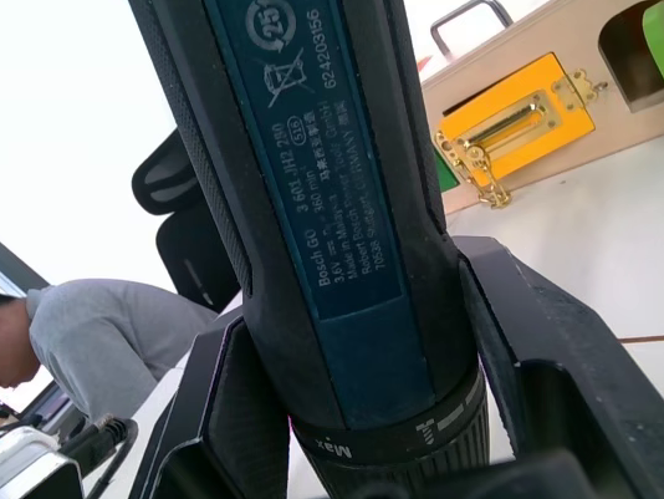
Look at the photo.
The camera is separated from point [16, 469] by 5.8 in.
Point [6, 464] has a depth from the camera of 5.9 in.
The distance from the camera to point [500, 14] comes out to 13.8 in.
